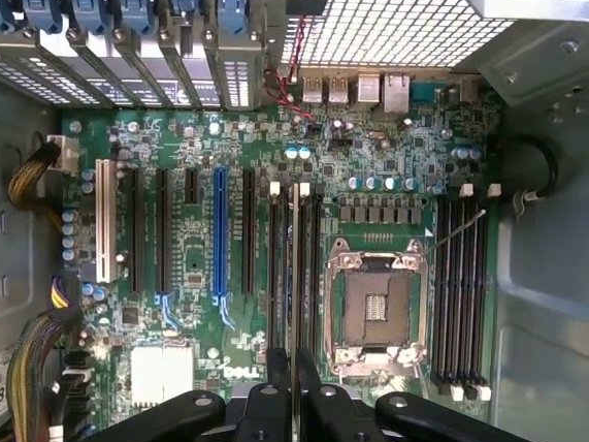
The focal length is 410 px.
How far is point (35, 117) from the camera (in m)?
0.269
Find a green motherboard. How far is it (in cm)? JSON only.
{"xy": [161, 334], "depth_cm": 30.0}
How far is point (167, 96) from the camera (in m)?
0.264
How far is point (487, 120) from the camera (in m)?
0.297
